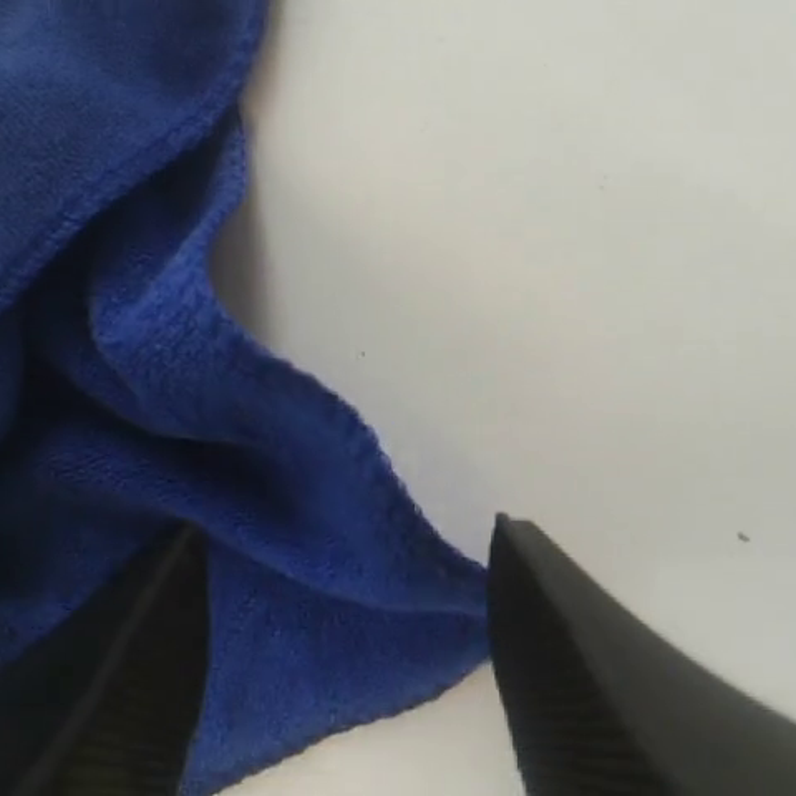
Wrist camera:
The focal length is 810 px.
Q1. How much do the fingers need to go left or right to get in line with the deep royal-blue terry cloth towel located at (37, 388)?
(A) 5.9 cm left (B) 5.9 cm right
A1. (A)

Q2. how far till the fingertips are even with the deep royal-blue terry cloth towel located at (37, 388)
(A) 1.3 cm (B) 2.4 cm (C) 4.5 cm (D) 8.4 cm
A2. (C)

